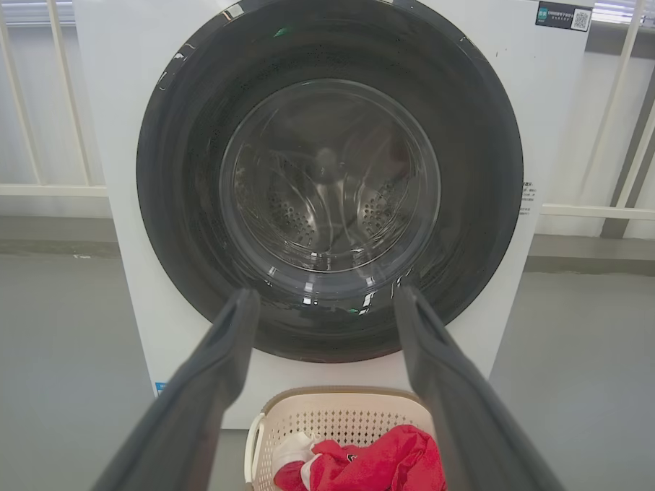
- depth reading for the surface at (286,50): 39.7 cm
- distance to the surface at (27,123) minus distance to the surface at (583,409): 47.7 cm
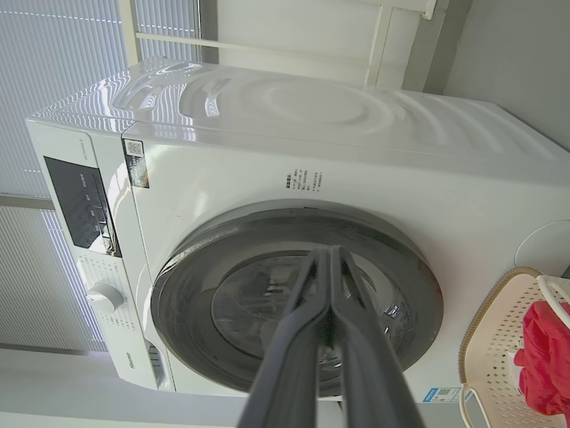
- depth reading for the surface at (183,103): 57.9 cm
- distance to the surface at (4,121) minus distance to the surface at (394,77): 26.6 cm
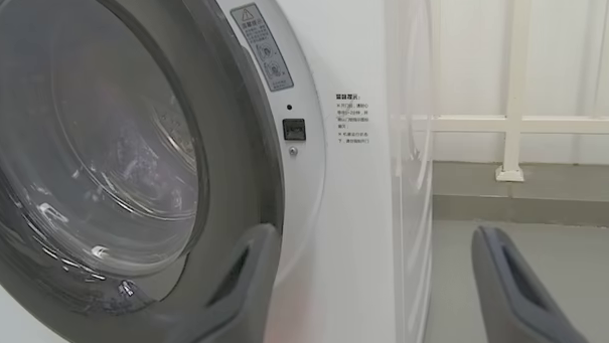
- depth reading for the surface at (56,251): 60.7 cm
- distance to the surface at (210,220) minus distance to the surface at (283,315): -7.8 cm
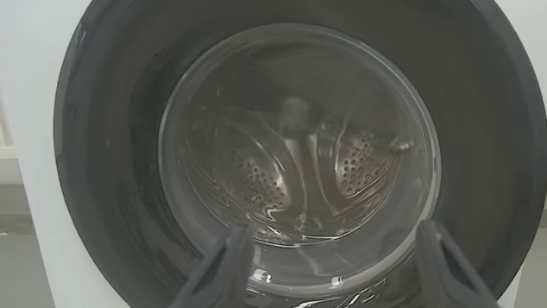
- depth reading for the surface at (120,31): 41.8 cm
